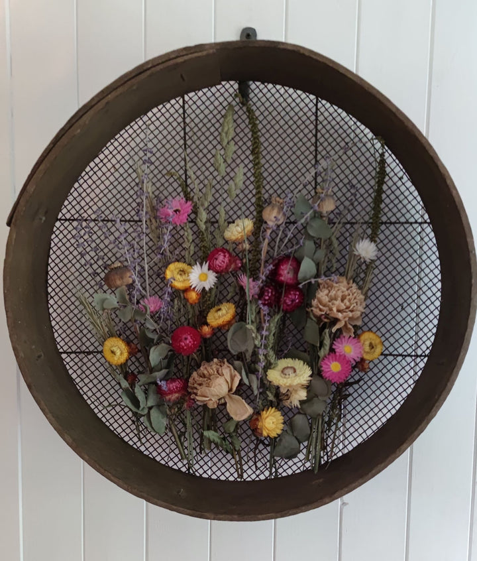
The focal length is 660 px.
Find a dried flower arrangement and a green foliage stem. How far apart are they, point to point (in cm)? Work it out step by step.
Dried flower arrangement: at (241, 308), depth ≈ 66.2 cm
Green foliage stem: at (257, 189), depth ≈ 66.0 cm
Difference in the image plane ≈ 12.0 cm
Depth difference = 66.2 − 66.0 = 0.2 cm
Distance = √(difference in the image plane² + depth difference²) = √(12.0² + 0.2²) = 12.0 cm
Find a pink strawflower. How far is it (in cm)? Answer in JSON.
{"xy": [175, 211], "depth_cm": 64.5}
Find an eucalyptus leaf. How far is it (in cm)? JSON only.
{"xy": [240, 339], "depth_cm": 62.8}
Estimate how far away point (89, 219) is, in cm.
69.5
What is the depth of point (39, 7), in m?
0.72
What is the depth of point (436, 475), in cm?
73.9
